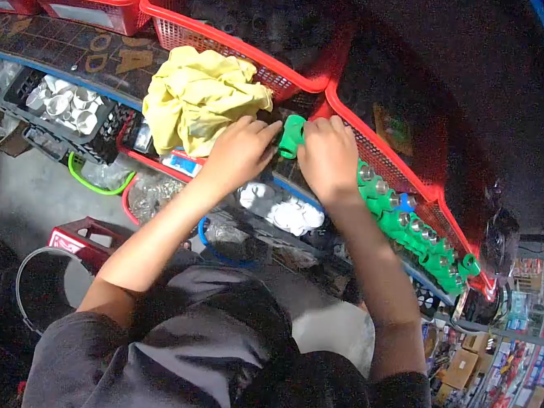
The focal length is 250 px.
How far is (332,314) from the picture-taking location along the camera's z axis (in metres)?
1.504

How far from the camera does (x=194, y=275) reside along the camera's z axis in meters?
0.372

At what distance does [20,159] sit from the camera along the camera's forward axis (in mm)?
799

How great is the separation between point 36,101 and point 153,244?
2.108 feet

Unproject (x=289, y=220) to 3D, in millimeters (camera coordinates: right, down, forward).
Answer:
(46, 41, 646)

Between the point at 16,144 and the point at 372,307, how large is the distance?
153.5 cm

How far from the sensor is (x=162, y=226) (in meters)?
0.286

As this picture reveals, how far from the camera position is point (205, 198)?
0.970 ft

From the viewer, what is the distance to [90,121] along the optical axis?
0.501 meters

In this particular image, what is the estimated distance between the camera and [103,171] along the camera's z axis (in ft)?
2.958

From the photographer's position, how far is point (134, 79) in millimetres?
316

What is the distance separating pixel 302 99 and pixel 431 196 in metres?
0.280

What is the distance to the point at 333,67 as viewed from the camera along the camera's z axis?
1.019ft

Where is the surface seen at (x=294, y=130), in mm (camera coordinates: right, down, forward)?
(35, -108, 362)

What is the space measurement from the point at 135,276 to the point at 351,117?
0.348m

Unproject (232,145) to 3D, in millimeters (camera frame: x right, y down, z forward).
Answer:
(-46, -71, 299)

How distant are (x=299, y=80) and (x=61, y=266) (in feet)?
2.720
